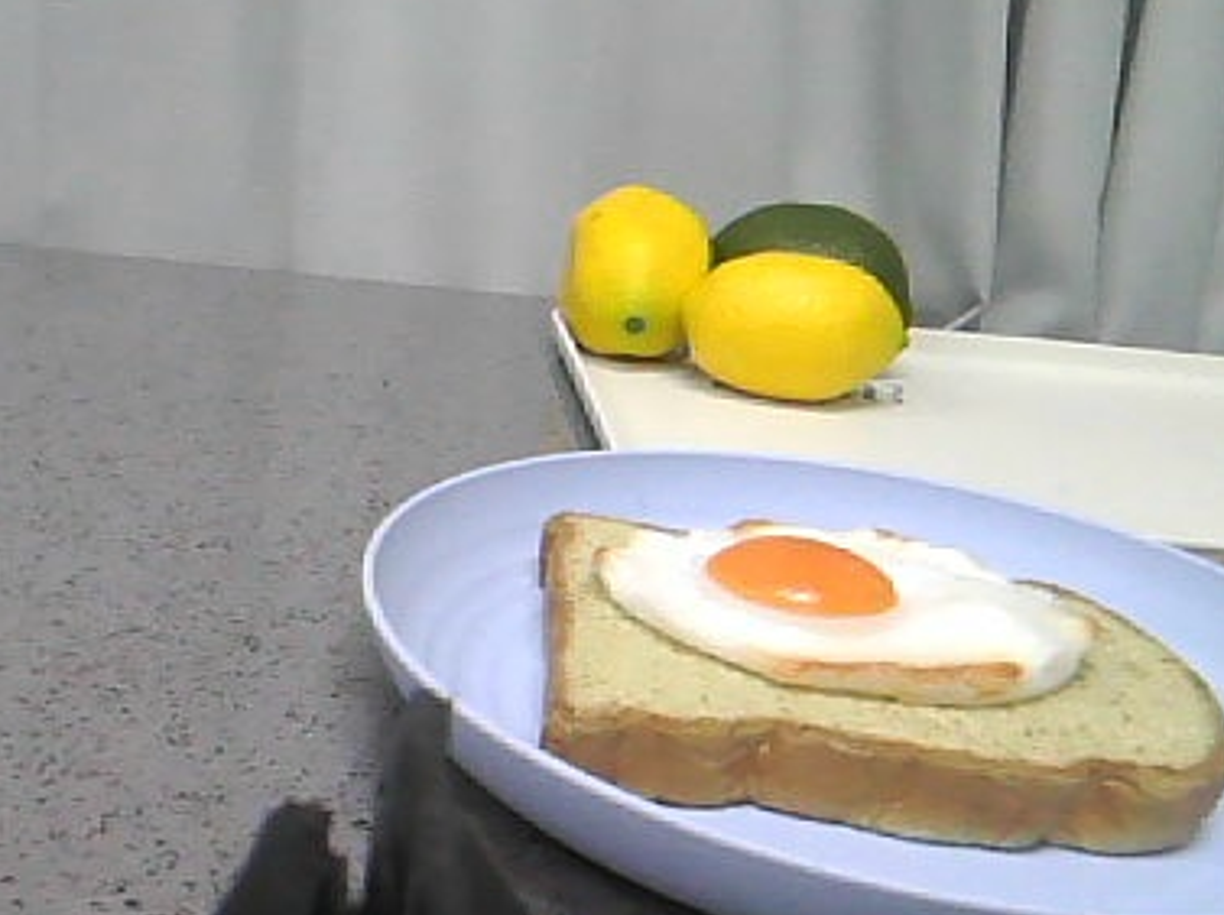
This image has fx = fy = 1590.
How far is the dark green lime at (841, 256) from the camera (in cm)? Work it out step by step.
Physical size ≈ 7.5 cm
Edges: (732, 220), (907, 279)
Apparent size = √((907 - 732)² + (279 - 220)²) = 185 px
Distance = focal length × physical size / apparent size = 1590 × 7.5 / 185 = 64.5 cm
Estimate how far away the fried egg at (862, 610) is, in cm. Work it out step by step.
Physical size ≈ 10.3 cm
Edges: (603, 576), (1089, 641)
Apparent size = √((1089 - 603)² + (641 - 576)²) = 490 px
Distance = focal length × physical size / apparent size = 1590 × 10.3 / 490 = 33.4 cm
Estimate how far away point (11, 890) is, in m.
0.276
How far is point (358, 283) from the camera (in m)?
0.773
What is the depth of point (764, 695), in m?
0.321
